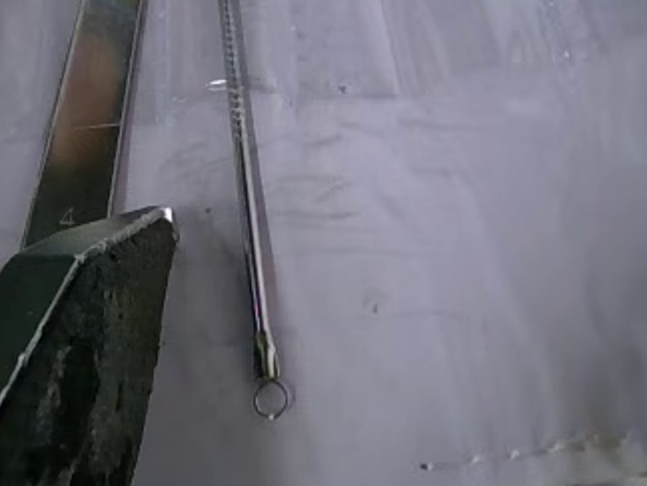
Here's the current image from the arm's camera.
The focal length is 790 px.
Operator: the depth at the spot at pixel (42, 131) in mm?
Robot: 120 mm
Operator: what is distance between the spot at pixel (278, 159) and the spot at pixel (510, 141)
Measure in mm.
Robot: 34 mm
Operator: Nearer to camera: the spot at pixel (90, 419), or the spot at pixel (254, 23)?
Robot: the spot at pixel (90, 419)
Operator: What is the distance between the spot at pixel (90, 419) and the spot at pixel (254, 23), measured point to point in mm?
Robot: 77 mm
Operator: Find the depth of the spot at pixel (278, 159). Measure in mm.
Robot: 116 mm
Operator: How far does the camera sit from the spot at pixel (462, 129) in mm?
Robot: 117 mm
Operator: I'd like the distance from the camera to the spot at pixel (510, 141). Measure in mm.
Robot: 115 mm
